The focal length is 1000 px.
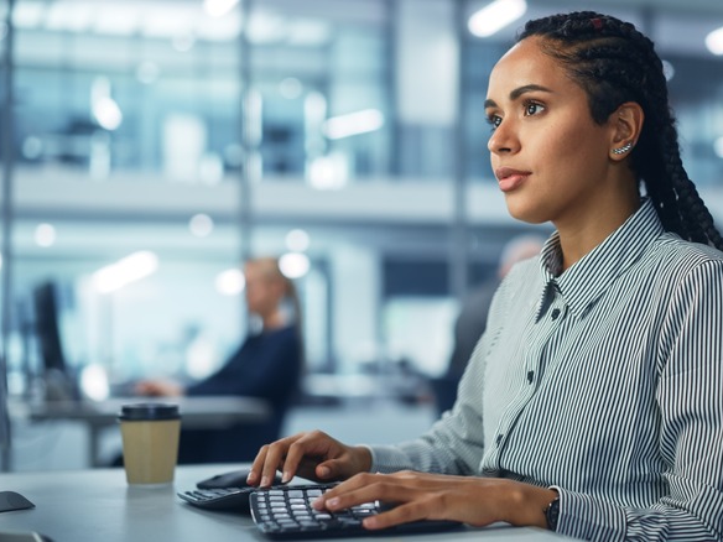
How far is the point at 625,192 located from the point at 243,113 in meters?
4.29

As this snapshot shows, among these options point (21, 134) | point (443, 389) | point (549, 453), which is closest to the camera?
point (549, 453)

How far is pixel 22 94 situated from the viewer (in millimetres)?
5343

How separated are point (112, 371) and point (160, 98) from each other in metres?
1.51

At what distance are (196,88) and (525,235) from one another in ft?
6.75

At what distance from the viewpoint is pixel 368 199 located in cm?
581

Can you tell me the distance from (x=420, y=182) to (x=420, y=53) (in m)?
0.74

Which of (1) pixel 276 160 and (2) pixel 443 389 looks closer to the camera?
(2) pixel 443 389

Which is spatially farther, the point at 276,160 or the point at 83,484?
the point at 276,160

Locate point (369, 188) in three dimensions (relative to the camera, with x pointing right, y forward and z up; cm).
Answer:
(5, 579, 48)

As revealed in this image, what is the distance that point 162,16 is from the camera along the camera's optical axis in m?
5.61

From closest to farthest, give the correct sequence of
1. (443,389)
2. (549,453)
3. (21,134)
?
(549,453)
(443,389)
(21,134)

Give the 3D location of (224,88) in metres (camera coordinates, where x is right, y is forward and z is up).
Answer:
(-0.76, 5.56, 1.01)

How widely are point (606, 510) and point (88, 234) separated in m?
4.74

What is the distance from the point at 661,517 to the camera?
106 cm

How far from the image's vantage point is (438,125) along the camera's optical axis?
5.75m

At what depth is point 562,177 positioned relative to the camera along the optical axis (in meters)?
1.34

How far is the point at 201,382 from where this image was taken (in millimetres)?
4087

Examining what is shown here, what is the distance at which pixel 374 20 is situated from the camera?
584 centimetres

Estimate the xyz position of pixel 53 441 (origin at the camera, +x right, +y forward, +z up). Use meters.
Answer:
(-1.56, 5.13, -0.86)

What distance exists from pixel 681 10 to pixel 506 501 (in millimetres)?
5348

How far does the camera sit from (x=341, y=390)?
5.58 metres

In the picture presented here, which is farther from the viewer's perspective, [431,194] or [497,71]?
[431,194]
